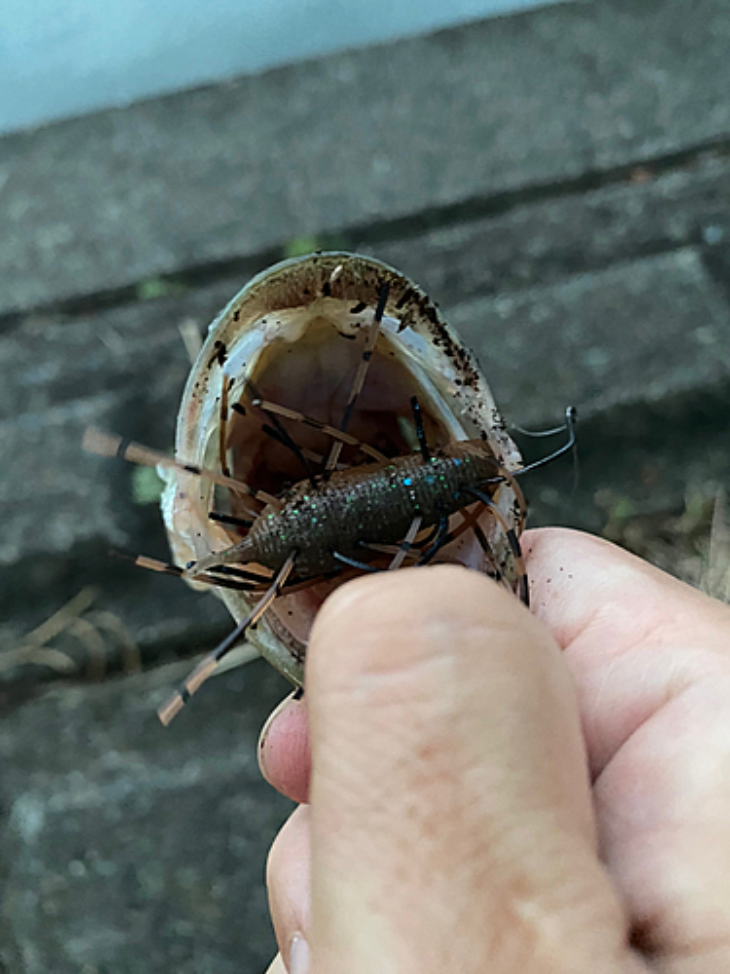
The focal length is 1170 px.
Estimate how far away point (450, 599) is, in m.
0.087
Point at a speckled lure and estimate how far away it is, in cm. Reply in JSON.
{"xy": [329, 452], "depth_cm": 12.3}
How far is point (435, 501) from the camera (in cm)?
10.5
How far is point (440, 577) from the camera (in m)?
0.088
